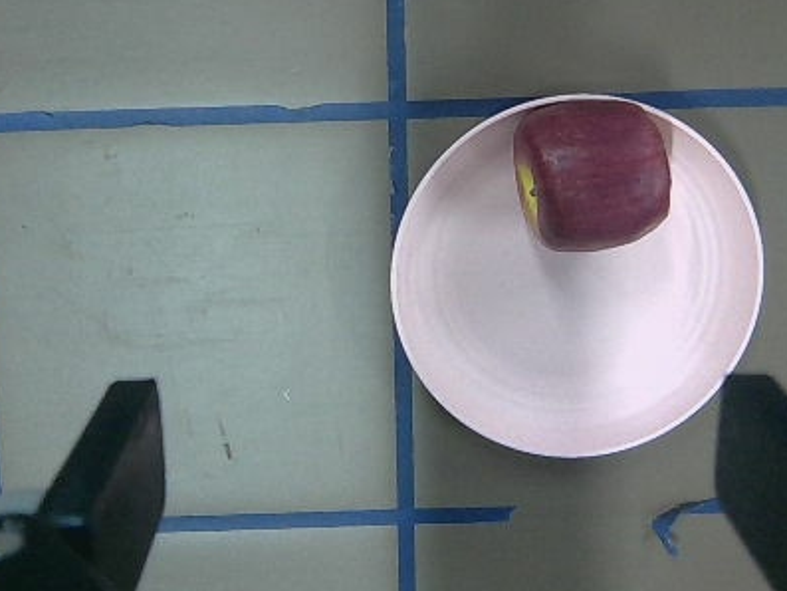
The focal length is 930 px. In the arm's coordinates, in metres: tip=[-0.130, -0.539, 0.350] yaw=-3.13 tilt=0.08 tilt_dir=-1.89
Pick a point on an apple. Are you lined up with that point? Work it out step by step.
Apple: at (593, 173)
Where the gripper would land: (391, 161)
Gap right in the picture ≈ 0.092 m
Gap up in the picture ≈ 0.001 m
Picture right, in the arm's axes = (cos(yaw), sin(yaw)) = (cos(-3.13), sin(-3.13)) = (-1.000, -0.012)
Picture up, in the arm's axes = (-sin(yaw), cos(yaw)) = (0.012, -1.000)
Move = gap right × picture right + gap up × picture up = 0.092 × (-1.000, -0.012) + 0.001 × (0.012, -1.000) = (-0.092, -0.002) m
Goal = tip + move = (-0.130, -0.539) + (-0.092, -0.002) = (-0.222, -0.541) m
Distance to move = √((-0.092)² + (-0.002)²) = 0.092 m
Lined up (within 0.02 m)? 0.092 ≥ 0.02, so no
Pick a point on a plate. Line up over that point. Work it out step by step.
Plate: at (573, 340)
Where the gripper would land: (391, 161)
Gap right in the picture ≈ 0.101 m
Gap up in the picture ≈ -0.104 m
Picture right, in the arm's axes = (cos(yaw), sin(yaw)) = (cos(-3.13), sin(-3.13)) = (-1.000, -0.012)
Picture up, in the arm's axes = (-sin(yaw), cos(yaw)) = (0.012, -1.000)
Move = gap right × picture right + gap up × picture up = 0.101 × (-1.000, -0.012) + (-0.104) × (0.012, -1.000) = (-0.102, 0.103) m
Goal = tip + move = (-0.130, -0.539) + (-0.102, 0.103) = (-0.232, -0.436) m
Distance to move = √((-0.102)² + 0.103²) = 0.145 m
Lined up to begin with (within 0.02 m)? 0.145 ≥ 0.02, so no
